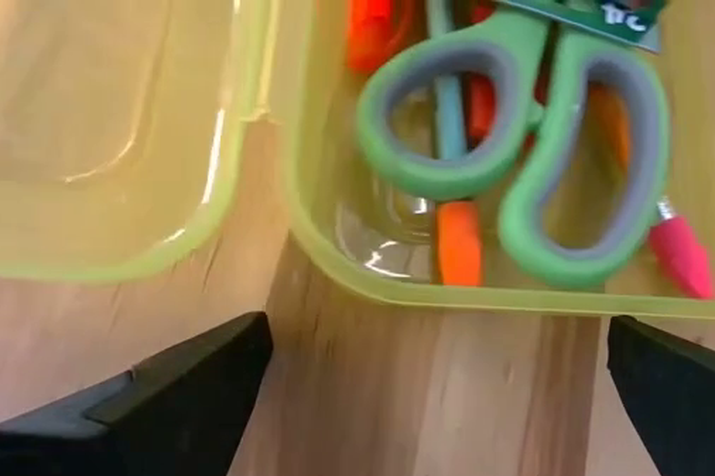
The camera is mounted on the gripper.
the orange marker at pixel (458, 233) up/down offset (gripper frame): up: 2 centimetres
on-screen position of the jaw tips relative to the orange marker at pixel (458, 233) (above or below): below
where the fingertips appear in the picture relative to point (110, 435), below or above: above
